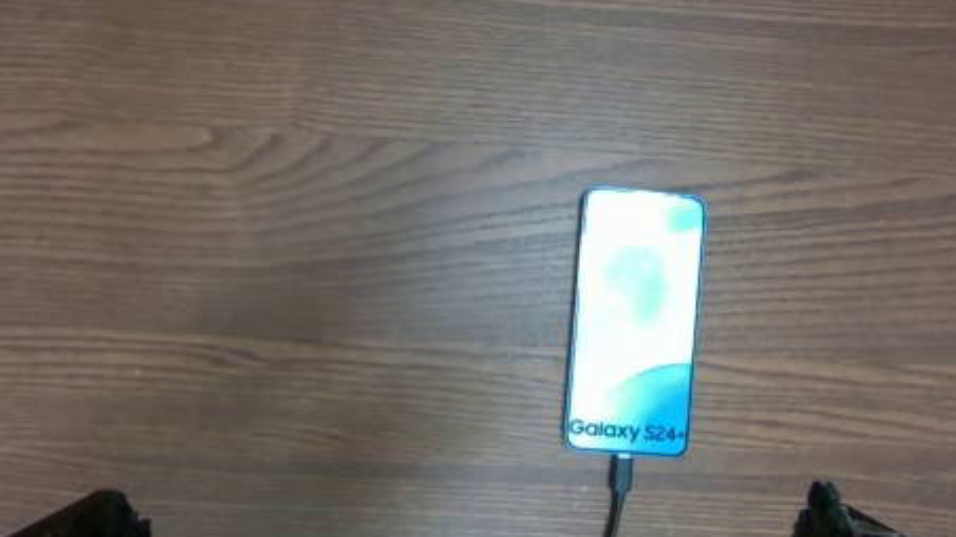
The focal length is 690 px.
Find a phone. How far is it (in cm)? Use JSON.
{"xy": [639, 237], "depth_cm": 41.3}
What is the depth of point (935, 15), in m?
0.441
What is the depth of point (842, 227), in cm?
43.2
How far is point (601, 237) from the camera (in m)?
0.412
